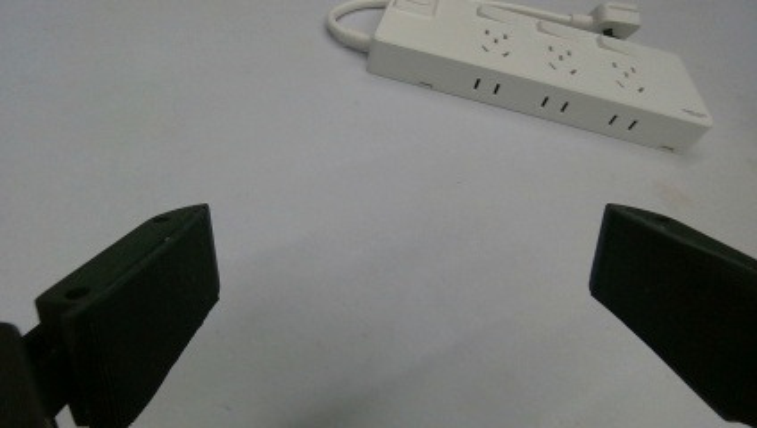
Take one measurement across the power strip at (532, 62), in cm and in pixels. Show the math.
True size ~ 20.7 cm
Endpoints: (380, 22), (706, 109)
Apparent size = sqrt((706 - 380)**2 + (109 - 22)**2) = 337 px
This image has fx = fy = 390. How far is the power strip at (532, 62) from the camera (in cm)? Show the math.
Distance from the camera = focal length * true size / apparent size = 390 * 20.7 / 337 = 24.0 cm
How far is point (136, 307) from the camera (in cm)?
6.4
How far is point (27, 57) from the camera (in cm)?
21.7
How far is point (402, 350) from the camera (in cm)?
14.8
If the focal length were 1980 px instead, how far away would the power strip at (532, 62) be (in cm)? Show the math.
Distance from the camera = focal length * true size / apparent size = 1980 * 20.7 / 337 = 121.6 cm
